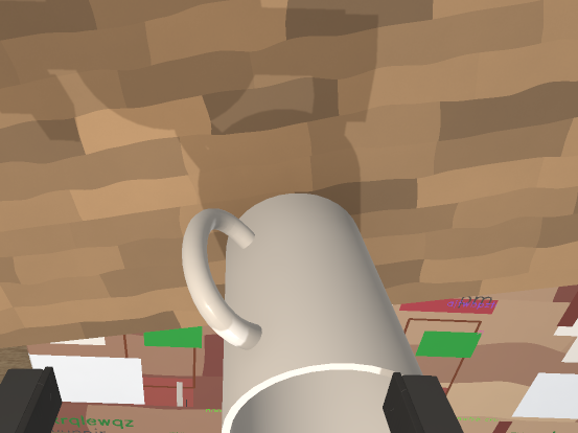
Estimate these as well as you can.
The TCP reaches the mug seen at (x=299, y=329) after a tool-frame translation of 2.7 cm to the right, 0.7 cm up and 1.8 cm forward.
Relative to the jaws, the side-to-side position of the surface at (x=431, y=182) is 10.9 cm to the right.
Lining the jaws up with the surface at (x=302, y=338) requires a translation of 2.7 cm to the right and 0.8 cm up.
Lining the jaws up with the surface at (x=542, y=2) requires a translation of 13.6 cm to the right and 10.4 cm up.
